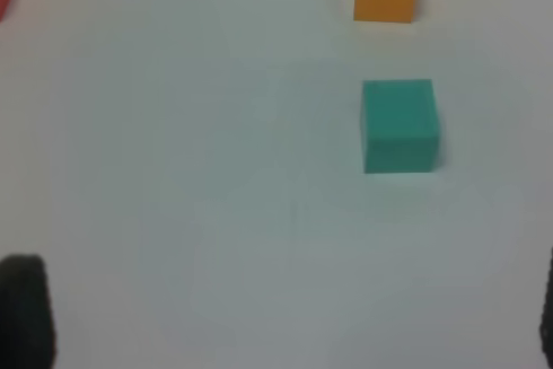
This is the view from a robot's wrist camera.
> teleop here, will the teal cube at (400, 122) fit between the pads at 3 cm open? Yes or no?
no
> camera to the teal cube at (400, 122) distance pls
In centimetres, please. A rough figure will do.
Looks like 38 cm.
